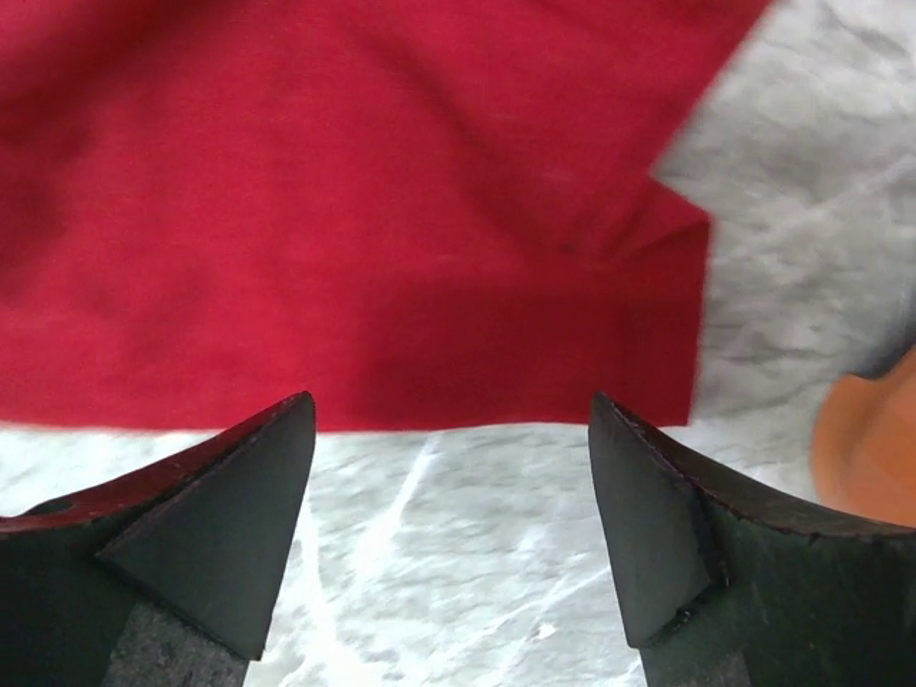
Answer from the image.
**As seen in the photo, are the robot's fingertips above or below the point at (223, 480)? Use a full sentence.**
In the photo, the robot's fingertips are above the point at (223, 480).

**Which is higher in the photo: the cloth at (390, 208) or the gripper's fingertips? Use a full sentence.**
The cloth at (390, 208) is higher in the photo.

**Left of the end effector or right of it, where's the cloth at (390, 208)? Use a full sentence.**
From the hand's current position, the cloth at (390, 208) is to the left.

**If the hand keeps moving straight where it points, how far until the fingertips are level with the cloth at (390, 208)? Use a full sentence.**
In the gripper's forward direction, the gap from the tips to the cloth at (390, 208) measures 0.050 metres.

